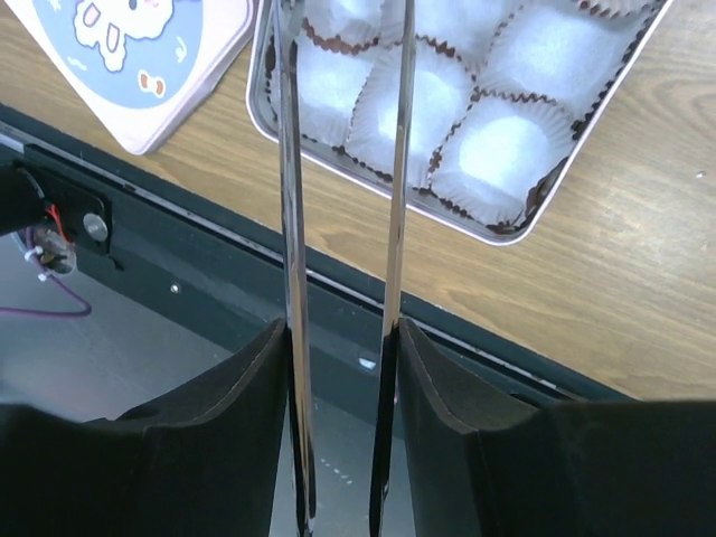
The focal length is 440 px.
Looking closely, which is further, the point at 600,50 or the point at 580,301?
the point at 580,301

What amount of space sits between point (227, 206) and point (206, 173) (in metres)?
0.032

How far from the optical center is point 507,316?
1.067ft

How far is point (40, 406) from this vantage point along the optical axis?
0.684 metres

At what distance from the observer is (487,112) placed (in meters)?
0.244

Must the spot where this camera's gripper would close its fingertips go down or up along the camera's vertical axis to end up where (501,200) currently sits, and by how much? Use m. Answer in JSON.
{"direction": "up", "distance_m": 0.062}

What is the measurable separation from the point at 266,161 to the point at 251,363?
0.872ft

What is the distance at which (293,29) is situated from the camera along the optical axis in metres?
0.247

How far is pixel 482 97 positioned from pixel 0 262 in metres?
0.607

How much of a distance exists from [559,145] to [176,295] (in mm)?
378

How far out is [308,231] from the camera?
0.355 metres

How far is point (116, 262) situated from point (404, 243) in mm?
318

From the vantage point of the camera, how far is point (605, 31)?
204 mm

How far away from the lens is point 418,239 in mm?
324

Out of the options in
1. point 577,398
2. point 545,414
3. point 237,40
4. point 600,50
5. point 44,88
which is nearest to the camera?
point 545,414

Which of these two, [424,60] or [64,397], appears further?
[64,397]

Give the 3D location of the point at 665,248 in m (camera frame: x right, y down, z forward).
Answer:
(0.186, -0.013, 0.266)

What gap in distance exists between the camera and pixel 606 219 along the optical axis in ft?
0.887

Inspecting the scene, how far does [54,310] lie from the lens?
0.548 meters

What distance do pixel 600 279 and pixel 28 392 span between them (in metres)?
0.805

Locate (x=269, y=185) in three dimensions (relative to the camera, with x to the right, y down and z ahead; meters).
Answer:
(-0.073, -0.068, 0.350)

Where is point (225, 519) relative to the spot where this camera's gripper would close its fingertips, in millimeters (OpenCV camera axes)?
(-17, 22, -76)

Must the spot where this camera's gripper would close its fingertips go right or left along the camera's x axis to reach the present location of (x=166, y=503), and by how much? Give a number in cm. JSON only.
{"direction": "left", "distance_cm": 1.9}

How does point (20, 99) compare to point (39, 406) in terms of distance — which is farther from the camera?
point (39, 406)

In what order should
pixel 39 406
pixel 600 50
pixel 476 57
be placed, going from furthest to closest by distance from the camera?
pixel 39 406
pixel 476 57
pixel 600 50

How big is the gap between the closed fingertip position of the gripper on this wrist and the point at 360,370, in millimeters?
265

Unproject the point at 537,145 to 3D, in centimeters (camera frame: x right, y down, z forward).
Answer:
(9.9, -7.0, 24.5)
